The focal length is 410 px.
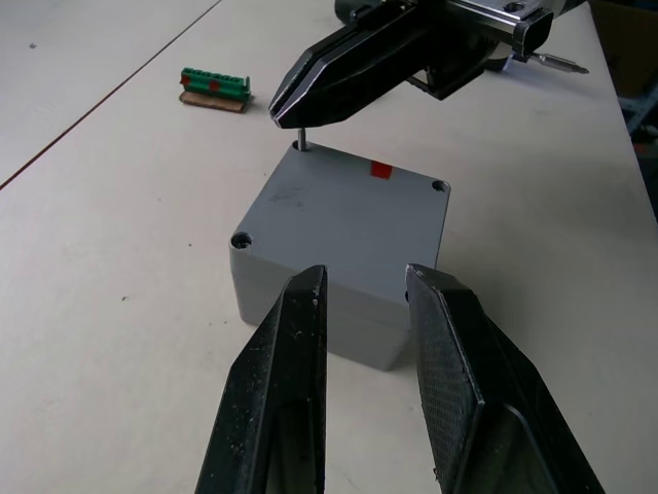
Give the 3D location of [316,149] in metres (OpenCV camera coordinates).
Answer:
(-0.006, -0.044, 0.183)

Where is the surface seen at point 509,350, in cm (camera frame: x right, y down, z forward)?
(3.0, 1.7, 6.7)

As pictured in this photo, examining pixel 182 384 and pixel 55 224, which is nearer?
pixel 182 384

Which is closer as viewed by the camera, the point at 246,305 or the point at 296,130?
the point at 246,305

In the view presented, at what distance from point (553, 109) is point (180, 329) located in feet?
1.108

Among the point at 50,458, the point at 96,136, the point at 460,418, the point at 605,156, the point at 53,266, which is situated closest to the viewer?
the point at 460,418

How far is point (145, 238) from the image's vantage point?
0.213 metres

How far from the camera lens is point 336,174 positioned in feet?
0.573

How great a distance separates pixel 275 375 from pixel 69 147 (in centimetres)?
25.5

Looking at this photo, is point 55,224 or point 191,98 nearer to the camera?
point 55,224

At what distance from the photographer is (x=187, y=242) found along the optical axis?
215mm

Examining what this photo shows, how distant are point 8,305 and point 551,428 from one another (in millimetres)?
219

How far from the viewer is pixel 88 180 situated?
23.3 cm

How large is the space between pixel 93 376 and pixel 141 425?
0.031 m

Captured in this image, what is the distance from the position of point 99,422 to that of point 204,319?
0.188 feet

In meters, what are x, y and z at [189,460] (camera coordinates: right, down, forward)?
(-0.054, 0.082, 0.154)

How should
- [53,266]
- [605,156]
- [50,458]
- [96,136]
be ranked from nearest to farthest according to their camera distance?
[50,458], [53,266], [96,136], [605,156]

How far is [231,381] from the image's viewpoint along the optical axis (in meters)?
0.064

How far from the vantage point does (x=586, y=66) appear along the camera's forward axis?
15.51 inches

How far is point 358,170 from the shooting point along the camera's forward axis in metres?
0.177

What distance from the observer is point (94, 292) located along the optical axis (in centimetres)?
19.1

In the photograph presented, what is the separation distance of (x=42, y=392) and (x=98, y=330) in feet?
0.101

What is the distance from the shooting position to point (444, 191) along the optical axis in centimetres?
17.5
